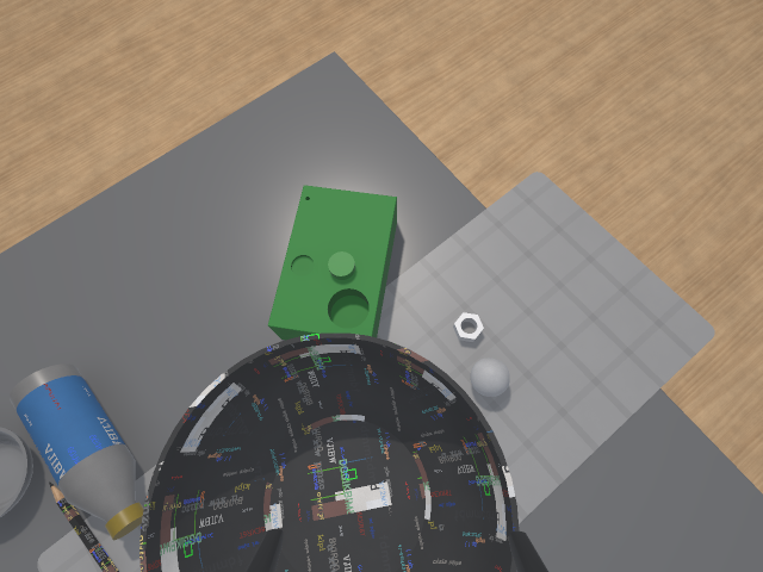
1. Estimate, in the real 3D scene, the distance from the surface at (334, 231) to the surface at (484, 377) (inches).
7.9 inches.
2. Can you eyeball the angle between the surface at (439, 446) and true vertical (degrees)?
35°.
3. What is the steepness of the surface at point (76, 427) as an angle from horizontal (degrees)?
33°.
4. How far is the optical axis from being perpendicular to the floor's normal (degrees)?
70°.
